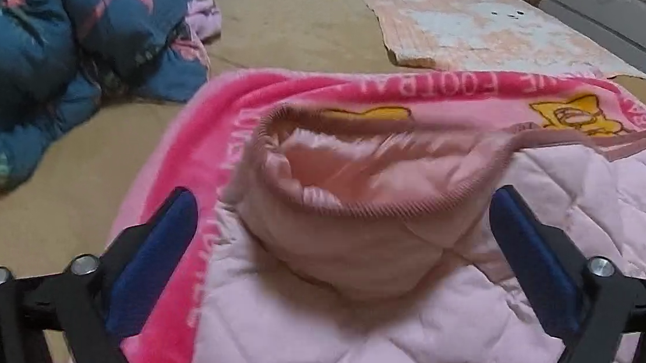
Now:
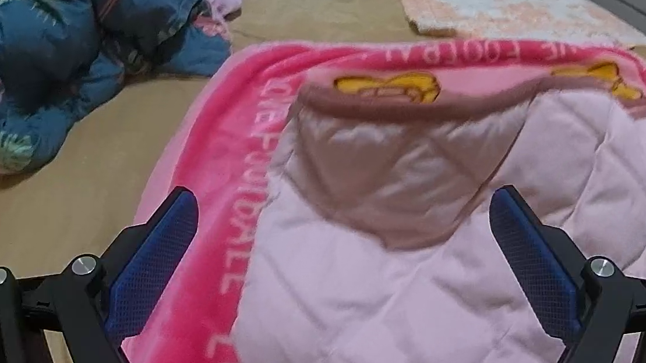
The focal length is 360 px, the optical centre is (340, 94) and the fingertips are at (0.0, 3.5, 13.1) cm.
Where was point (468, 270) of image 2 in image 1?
[427, 333]
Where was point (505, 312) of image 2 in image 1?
out of view
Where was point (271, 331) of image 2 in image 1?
out of view
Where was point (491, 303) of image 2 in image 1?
out of view
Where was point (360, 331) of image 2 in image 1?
out of view
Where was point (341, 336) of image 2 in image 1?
out of view
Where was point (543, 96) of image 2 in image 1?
[520, 154]
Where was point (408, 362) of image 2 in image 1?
out of view
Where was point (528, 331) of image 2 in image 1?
out of view
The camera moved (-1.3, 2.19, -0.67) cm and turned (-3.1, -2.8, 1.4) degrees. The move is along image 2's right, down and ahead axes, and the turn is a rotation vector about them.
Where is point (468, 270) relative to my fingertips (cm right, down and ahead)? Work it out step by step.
Same point in image 1: (427, 333)
Lens distortion: too large to triangulate
Estimated depth ≈ 18.8 cm
Right of the camera ≈ 7.7 cm
Down from the camera ≈ 10.7 cm
Offset = (right, down, depth) - fingertips = (7.7, 10.7, 18.8) - (0.0, 3.5, 13.1) = (7.7, 7.2, 5.7) cm
Is that point where the fingertips would close? no
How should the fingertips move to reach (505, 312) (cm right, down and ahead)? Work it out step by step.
Same point in image 1: out of view, so can't triangulate
Estimated depth ≈ 16.2 cm
Right of the camera ≈ 9.5 cm
Down from the camera ≈ 12.5 cm
Offset = (right, down, depth) - fingertips = (9.5, 12.5, 16.2) - (0.0, 3.5, 13.1) = (9.5, 9.0, 3.1) cm
Is that point where the fingertips would close? no
